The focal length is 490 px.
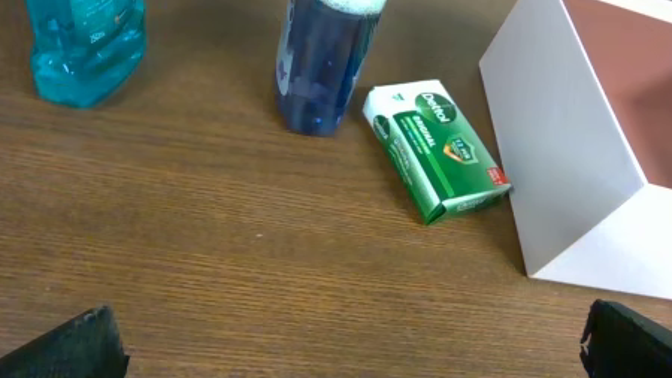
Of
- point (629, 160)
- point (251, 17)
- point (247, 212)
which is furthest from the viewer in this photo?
point (251, 17)

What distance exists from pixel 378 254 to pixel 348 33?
0.11 metres

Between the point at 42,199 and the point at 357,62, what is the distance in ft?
0.54

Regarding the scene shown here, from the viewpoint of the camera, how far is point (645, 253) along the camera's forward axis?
238mm

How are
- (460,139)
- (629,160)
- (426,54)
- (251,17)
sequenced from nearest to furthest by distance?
(629,160) → (460,139) → (251,17) → (426,54)

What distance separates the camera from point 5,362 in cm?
7.4

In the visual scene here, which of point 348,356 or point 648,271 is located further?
point 648,271

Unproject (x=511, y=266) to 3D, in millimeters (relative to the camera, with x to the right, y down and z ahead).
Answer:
(100, 44, 273)

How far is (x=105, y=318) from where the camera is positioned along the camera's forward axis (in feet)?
0.31

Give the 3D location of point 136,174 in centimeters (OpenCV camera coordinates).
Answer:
(-10.0, -0.8, 24.9)

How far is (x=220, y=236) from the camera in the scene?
24.1 centimetres

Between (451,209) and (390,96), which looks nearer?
(451,209)

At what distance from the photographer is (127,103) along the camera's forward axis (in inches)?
10.76

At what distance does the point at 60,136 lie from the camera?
0.25 metres

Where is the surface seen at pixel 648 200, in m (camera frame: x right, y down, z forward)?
(0.135, 0.005, 0.202)

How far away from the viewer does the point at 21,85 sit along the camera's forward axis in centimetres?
26.4

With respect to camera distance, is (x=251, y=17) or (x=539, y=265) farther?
(x=251, y=17)

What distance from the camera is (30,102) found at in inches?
10.19

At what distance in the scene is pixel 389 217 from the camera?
0.891 ft

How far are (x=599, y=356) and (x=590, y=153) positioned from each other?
0.581ft

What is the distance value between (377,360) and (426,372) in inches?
0.94

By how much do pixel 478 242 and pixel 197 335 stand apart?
157 mm
